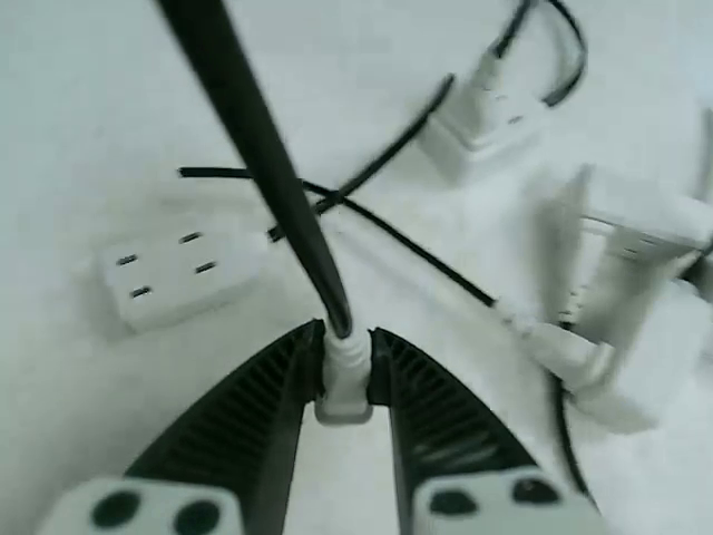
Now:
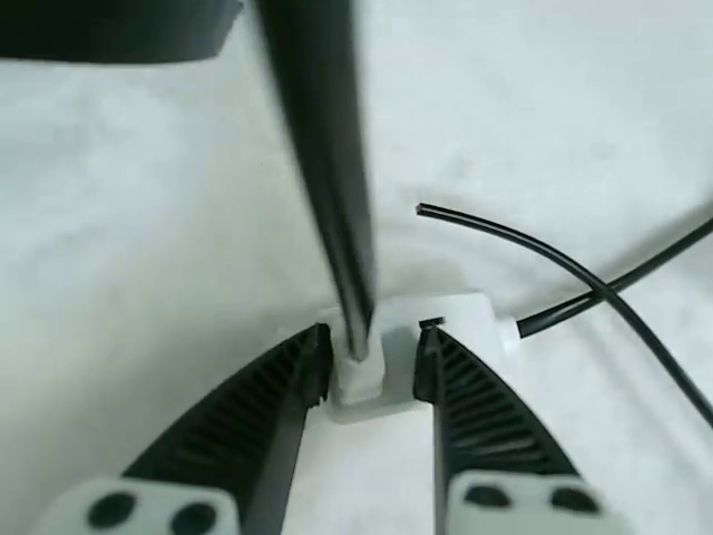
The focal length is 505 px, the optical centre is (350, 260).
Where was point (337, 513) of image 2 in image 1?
hidden
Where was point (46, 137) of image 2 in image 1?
out of view
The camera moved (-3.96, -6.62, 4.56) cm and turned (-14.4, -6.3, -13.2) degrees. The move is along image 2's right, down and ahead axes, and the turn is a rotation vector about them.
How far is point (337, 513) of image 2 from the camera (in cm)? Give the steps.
Same point in image 1: hidden, so can't triangulate
Estimated depth ≈ 14.1 cm
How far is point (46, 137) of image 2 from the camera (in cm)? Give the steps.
Same point in image 1: out of view, so can't triangulate
Estimated depth ≈ 15.7 cm
